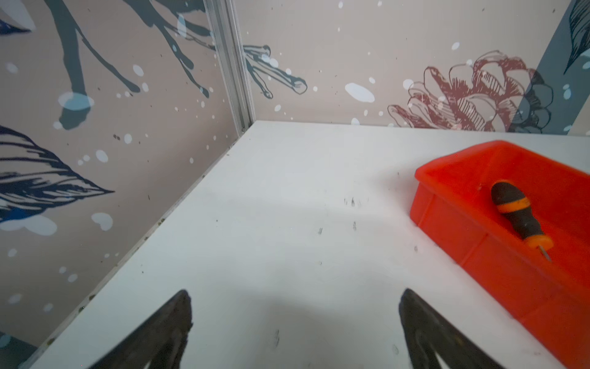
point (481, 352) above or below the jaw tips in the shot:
below
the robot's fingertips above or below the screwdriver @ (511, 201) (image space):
below
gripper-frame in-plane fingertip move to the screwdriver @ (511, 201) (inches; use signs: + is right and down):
[9.0, 1.1]
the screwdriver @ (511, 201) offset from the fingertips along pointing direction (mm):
119
